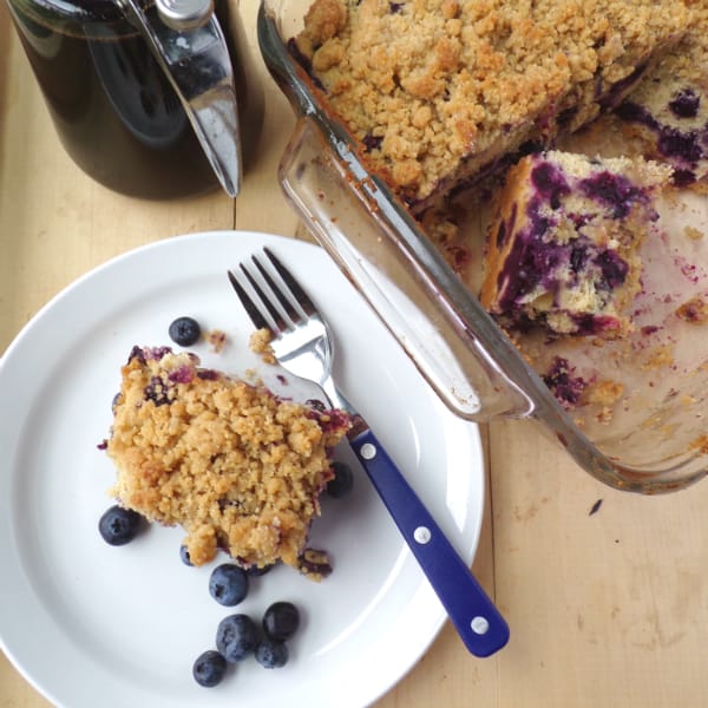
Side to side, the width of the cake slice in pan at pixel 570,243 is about seven centimetres.
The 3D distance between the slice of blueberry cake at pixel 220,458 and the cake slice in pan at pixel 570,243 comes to seventeen centimetres.
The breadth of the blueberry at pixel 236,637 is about two centimetres.
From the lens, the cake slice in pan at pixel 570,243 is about fifty-six centimetres away.
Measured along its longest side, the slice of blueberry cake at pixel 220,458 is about nine centimetres.
